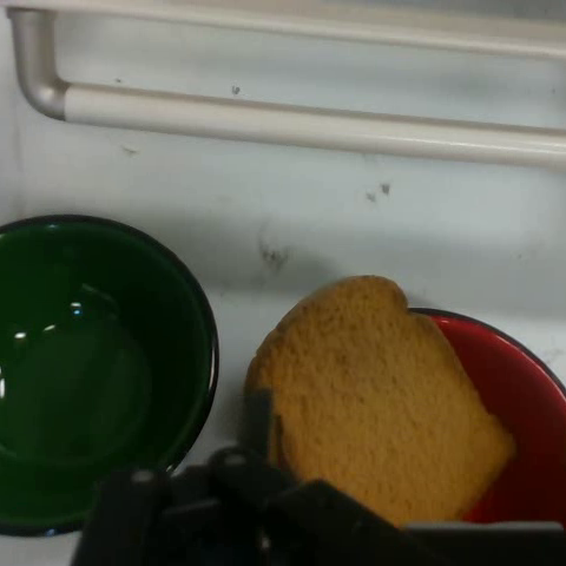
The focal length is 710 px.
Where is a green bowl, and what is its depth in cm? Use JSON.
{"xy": [70, 341], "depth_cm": 39.6}
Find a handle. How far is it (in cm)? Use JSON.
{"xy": [114, 106], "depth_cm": 32.1}
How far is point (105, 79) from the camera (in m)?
0.474
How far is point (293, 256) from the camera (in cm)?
43.5
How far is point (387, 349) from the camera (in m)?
0.334
